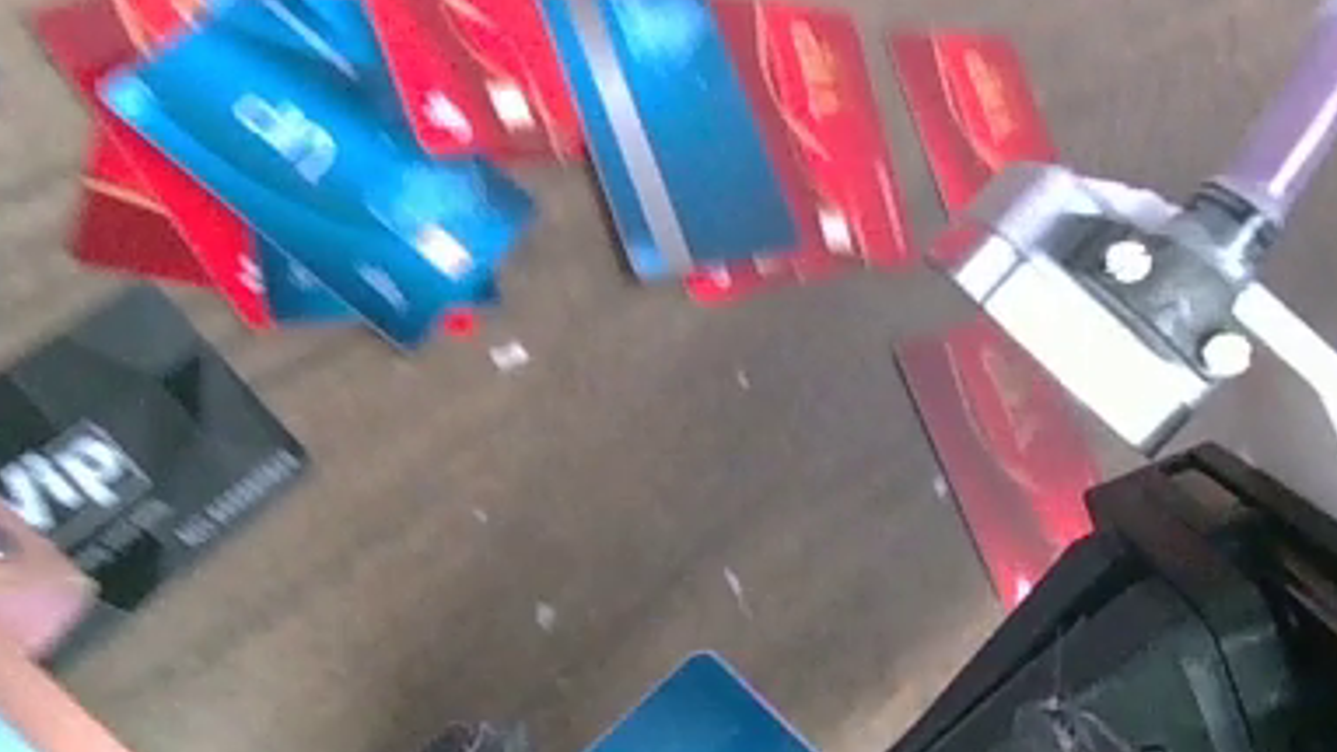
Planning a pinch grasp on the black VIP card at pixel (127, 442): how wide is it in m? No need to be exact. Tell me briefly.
I'd estimate 0.05 meters.
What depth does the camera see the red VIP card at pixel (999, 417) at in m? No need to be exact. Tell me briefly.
It's about 0.39 meters away.
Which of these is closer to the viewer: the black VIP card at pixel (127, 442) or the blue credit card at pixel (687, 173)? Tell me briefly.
It looks like the black VIP card is nearer.
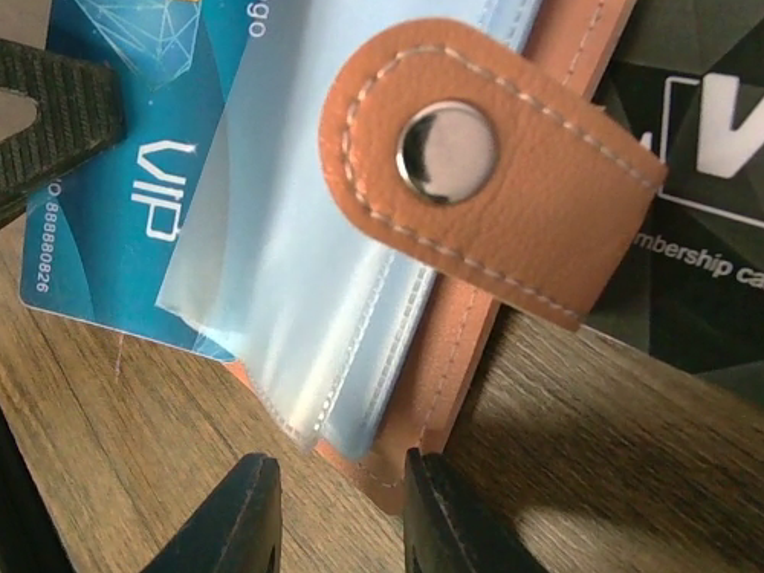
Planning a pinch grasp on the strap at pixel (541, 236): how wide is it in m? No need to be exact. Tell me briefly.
I'd estimate 0.02 meters.
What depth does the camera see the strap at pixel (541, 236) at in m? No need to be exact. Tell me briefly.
It's about 0.06 meters away.
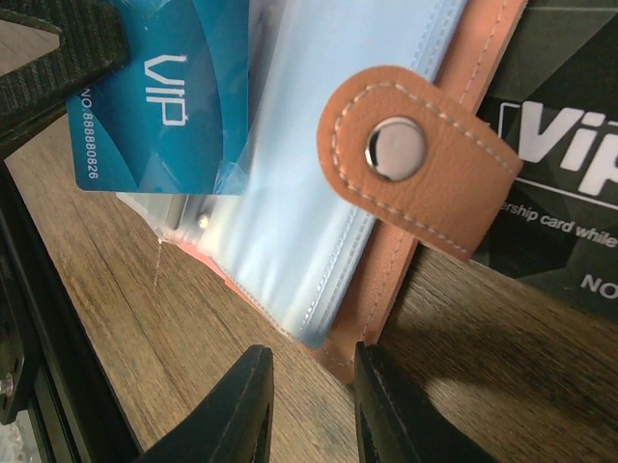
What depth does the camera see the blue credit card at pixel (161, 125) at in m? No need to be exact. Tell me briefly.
It's about 0.11 meters away.
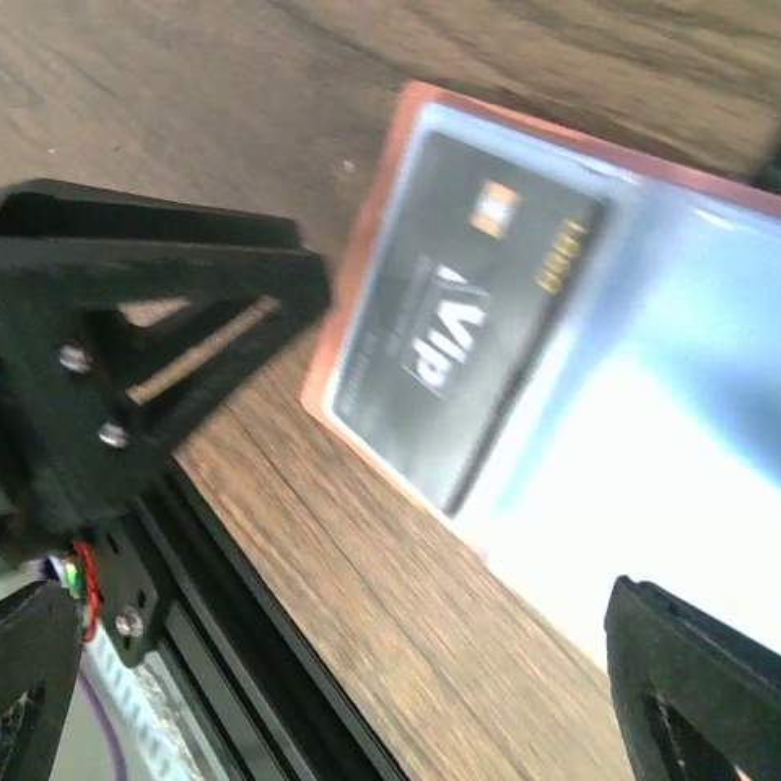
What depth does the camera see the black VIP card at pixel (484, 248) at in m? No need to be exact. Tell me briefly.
It's about 0.15 meters away.
